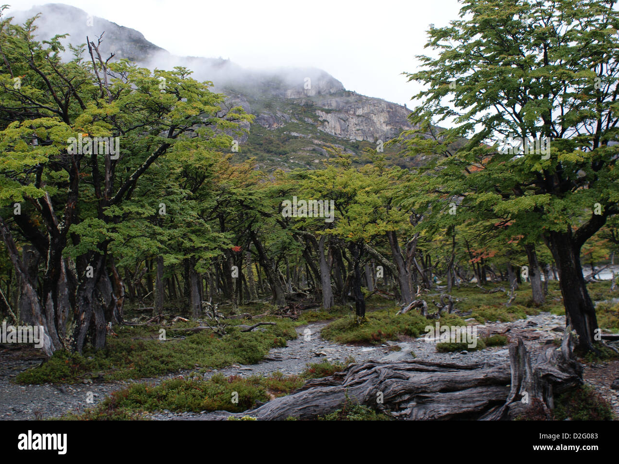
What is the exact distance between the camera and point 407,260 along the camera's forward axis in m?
24.5

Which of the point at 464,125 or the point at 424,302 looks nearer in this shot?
the point at 464,125

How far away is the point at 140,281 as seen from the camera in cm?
3402

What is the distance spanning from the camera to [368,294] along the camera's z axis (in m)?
32.0

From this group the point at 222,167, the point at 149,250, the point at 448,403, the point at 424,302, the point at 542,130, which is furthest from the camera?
the point at 222,167

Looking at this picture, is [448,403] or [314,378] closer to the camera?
[448,403]

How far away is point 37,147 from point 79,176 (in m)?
3.68

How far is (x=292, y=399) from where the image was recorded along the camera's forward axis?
24.0 feet

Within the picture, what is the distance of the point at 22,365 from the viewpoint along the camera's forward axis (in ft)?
40.3

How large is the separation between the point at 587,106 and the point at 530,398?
8.41m

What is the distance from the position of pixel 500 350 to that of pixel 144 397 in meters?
12.3

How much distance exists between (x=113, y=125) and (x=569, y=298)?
1695cm

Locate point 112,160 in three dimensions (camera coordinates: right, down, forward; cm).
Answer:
(-773, -280, 1343)

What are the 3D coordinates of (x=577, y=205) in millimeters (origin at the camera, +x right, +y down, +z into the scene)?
(6844, -687, 8820)

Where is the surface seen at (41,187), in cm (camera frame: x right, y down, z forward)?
(-868, -145, 1108)

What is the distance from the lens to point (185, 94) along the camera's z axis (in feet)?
37.8

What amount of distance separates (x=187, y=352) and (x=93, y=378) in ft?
11.5

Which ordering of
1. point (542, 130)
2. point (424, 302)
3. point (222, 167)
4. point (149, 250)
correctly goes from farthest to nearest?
point (222, 167) > point (424, 302) > point (149, 250) > point (542, 130)

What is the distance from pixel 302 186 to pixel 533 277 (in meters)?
17.3

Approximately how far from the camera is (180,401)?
822cm

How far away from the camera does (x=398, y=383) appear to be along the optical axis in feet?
24.7

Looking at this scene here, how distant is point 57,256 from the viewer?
1174 centimetres
